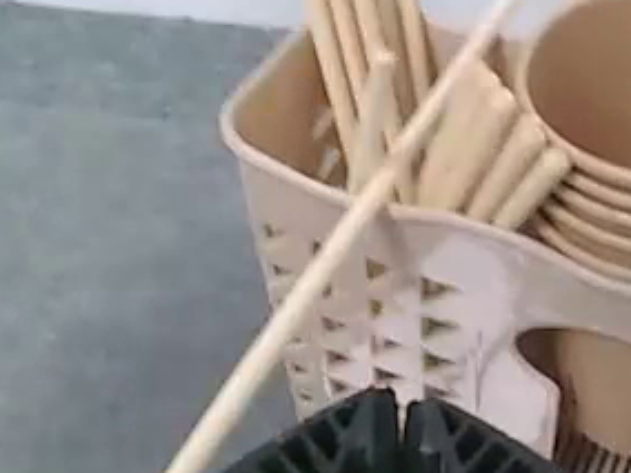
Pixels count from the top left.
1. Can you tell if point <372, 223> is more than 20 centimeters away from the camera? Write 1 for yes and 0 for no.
1
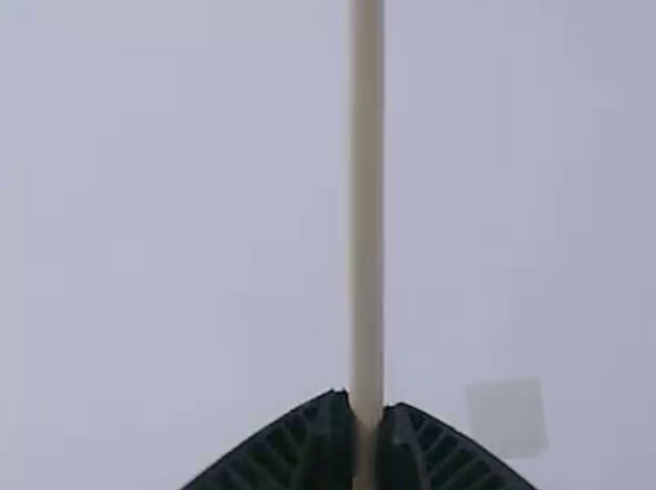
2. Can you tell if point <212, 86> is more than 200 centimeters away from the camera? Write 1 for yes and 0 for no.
0
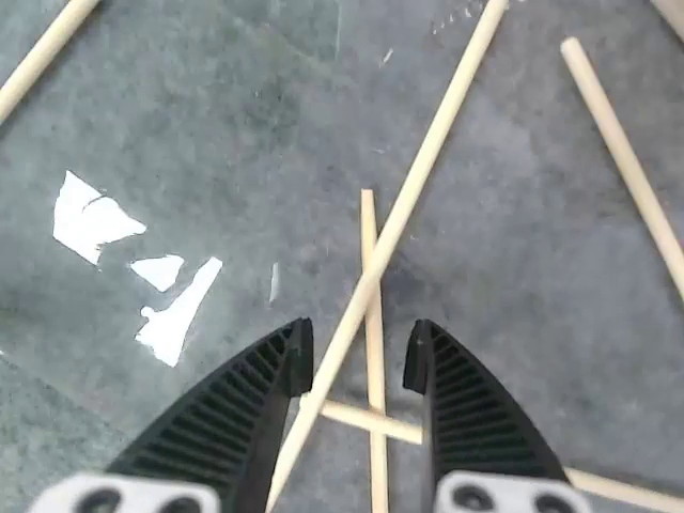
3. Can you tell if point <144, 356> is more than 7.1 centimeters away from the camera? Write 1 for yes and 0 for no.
1
